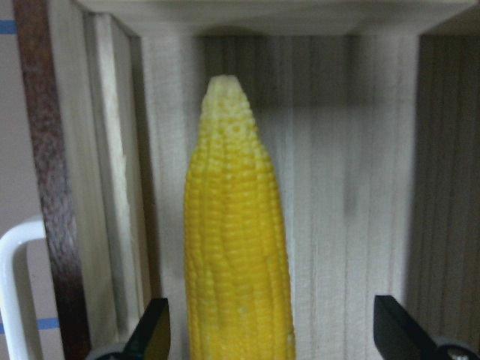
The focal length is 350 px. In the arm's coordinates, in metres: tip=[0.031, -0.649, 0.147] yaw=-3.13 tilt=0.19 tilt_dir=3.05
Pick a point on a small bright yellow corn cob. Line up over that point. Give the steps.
Small bright yellow corn cob: at (237, 279)
Where the gripper would land: (269, 306)
Offset right in the image ≈ -0.018 m
Offset up in the image ≈ 0.022 m
Image right, in the arm's axes = (cos(yaw), sin(yaw)) = (cos(-3.13), sin(-3.13)) = (-1.000, -0.012)
Image up, in the arm's axes = (-sin(yaw), cos(yaw)) = (0.012, -1.000)
Move = offset right × image right + offset up × image up = -0.018 × (-1.000, -0.012) + 0.022 × (0.012, -1.000) = (0.018, -0.022) m
Goal = tip + move = (0.031, -0.649) + (0.018, -0.022) = (0.049, -0.671) m
Distance to move = √(0.018² + (-0.022)²) = 0.028 m
Lined up before moving (within 0.02 m)? 0.028 ≥ 0.02, so no
